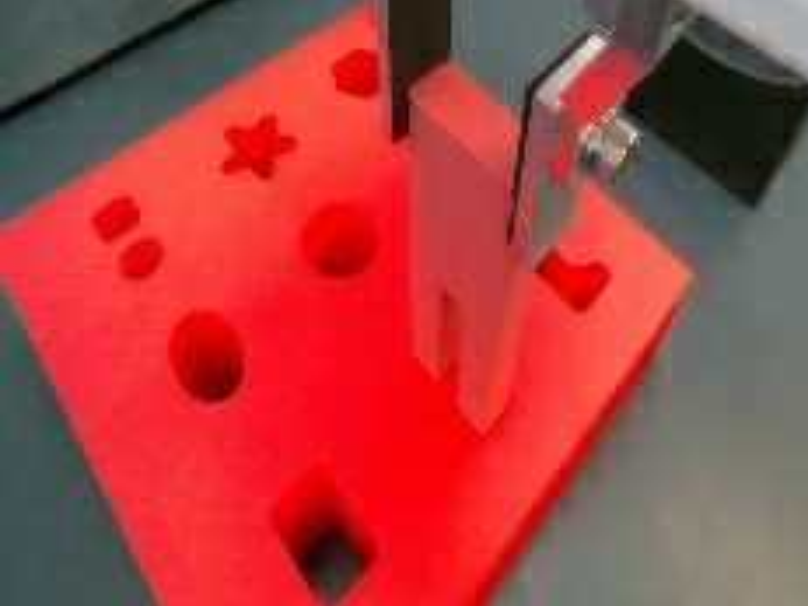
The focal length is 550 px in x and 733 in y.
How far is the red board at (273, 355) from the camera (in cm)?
22.4
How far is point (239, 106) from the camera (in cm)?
28.9
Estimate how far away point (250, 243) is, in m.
0.246
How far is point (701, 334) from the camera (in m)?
0.296
